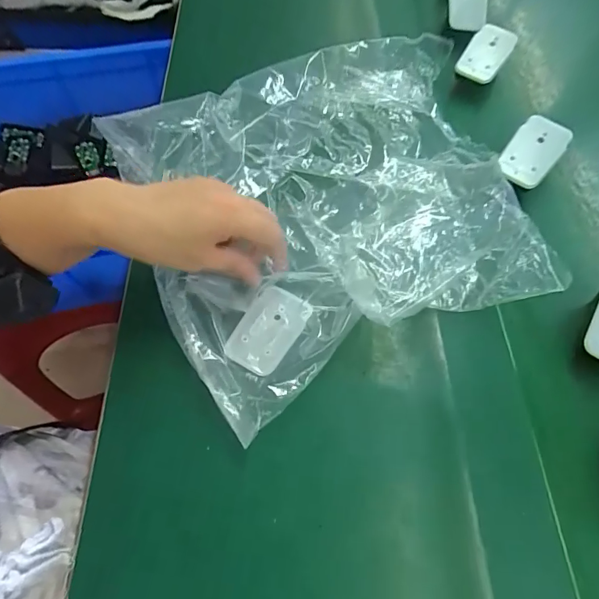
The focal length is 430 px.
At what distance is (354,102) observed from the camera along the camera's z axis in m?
0.416

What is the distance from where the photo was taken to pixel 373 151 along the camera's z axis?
1.328 ft

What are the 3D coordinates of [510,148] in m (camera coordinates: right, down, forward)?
(0.184, -0.132, 0.374)

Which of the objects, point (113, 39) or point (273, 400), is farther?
point (113, 39)

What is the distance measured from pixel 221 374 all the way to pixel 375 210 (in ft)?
0.623

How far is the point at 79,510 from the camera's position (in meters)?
0.312

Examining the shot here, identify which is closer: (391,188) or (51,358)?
(391,188)

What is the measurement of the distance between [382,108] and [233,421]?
0.321 m

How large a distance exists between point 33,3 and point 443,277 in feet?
2.759

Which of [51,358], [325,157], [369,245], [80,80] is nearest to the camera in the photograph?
[369,245]

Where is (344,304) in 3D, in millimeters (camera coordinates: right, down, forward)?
(32, 3, 304)

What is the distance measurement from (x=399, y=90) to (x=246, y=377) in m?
0.297

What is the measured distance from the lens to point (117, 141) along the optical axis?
0.322 metres

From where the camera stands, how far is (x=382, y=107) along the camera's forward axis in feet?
1.360

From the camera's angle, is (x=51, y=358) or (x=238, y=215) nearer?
(x=238, y=215)

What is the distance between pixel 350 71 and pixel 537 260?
0.789 ft

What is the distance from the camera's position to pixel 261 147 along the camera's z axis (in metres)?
0.399

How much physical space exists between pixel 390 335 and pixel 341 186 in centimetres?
14.8

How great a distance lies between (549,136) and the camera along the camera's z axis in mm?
371

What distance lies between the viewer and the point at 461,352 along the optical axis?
0.330 metres

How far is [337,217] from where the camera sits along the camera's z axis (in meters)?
0.372

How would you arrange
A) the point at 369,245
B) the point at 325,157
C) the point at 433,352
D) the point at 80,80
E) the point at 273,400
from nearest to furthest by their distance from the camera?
the point at 273,400 < the point at 433,352 < the point at 369,245 < the point at 325,157 < the point at 80,80

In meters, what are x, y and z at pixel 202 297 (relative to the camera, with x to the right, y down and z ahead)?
(-0.073, -0.001, 0.321)
